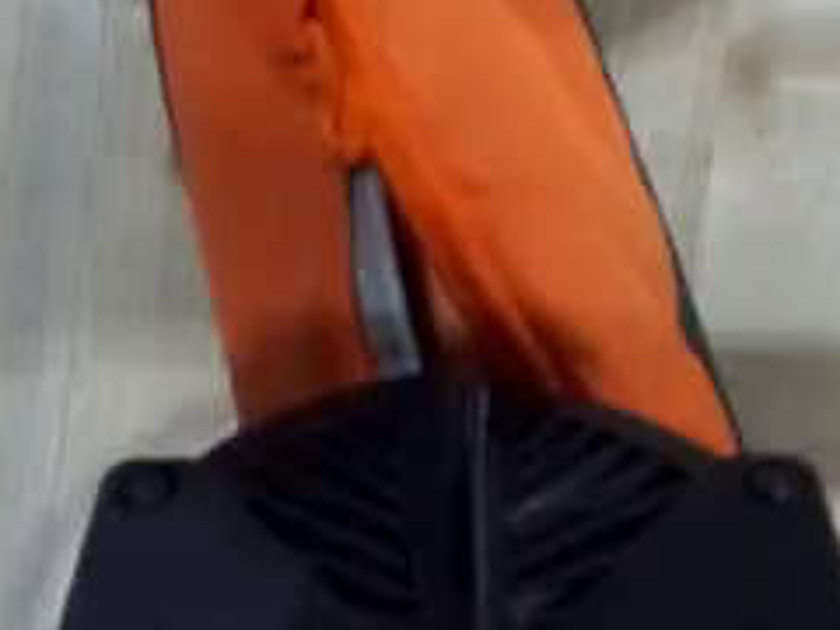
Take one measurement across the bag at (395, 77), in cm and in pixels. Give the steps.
Real size ≈ 7.4 cm
Edges: (172, 131), (591, 30)
Apparent size = √((591 - 172)² + (131 - 30)²) = 431 px
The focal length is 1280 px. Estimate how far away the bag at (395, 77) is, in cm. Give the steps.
Depth = focal length × real size / apparent size = 1280 × 7.4 / 431 = 22.0 cm
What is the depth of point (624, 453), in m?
0.17
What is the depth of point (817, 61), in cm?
28.2
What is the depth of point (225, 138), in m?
0.21
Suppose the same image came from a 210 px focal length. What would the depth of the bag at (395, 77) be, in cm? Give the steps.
Depth = focal length × real size / apparent size = 210 × 7.4 / 431 = 3.6 cm
